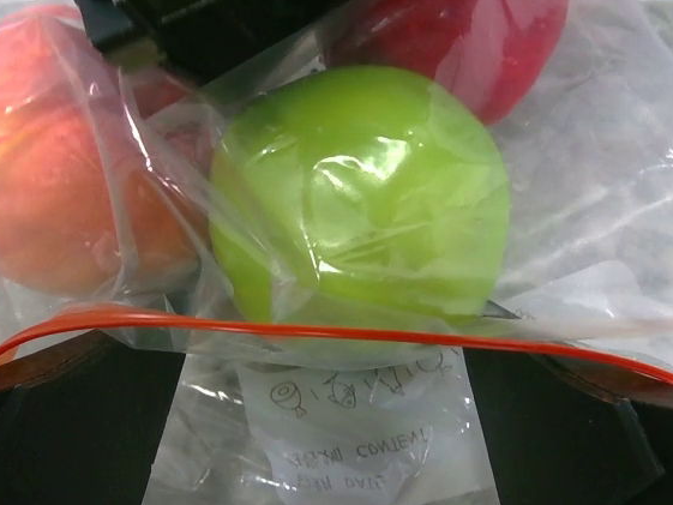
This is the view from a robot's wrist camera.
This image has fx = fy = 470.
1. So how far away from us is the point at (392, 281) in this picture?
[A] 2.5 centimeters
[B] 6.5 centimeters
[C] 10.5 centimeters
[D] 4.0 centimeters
[C]
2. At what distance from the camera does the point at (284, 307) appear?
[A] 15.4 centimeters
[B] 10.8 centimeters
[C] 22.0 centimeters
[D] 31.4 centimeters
[B]
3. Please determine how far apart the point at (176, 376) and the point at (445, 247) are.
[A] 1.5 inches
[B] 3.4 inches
[B]
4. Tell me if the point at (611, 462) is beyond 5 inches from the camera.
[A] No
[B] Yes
[A]
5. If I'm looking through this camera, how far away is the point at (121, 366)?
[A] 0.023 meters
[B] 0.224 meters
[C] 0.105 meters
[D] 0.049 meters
[C]
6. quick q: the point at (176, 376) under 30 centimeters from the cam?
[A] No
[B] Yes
[B]
